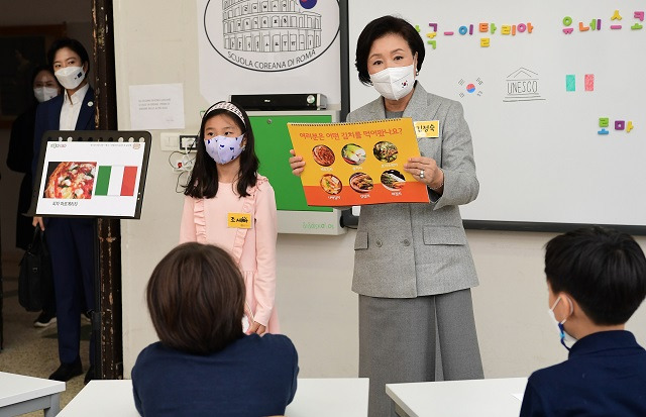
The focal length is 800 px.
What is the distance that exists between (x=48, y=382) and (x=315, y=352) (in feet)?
6.83

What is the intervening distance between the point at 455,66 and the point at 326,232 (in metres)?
1.01

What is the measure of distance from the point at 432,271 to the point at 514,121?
49.1 inches

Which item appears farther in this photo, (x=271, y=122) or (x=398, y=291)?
(x=271, y=122)

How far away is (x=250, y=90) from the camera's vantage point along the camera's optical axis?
161 inches

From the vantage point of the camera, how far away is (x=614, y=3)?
3.41 metres

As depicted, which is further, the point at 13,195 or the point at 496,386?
the point at 13,195

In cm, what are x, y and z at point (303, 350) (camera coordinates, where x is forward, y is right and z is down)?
(415, -10, 74)

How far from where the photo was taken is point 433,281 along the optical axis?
104 inches

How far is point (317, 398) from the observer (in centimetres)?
205

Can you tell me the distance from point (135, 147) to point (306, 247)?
1.10 m

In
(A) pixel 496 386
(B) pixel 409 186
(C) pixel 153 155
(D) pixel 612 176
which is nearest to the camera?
(A) pixel 496 386

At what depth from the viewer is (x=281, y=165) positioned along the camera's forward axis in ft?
13.0

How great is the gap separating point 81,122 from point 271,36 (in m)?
1.21

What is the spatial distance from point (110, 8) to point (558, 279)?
10.9 ft

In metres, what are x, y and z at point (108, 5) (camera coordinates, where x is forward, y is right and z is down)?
(4.29, -1.15, -1.08)

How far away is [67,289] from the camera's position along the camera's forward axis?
4.48 m

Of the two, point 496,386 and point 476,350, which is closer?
point 496,386

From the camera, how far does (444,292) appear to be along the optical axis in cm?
266

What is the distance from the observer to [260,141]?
398 cm

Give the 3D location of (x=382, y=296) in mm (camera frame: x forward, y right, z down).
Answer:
(2691, 198, 295)

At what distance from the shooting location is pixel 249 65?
13.4 feet

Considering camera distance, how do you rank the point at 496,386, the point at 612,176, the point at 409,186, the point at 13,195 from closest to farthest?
the point at 496,386 < the point at 409,186 < the point at 612,176 < the point at 13,195
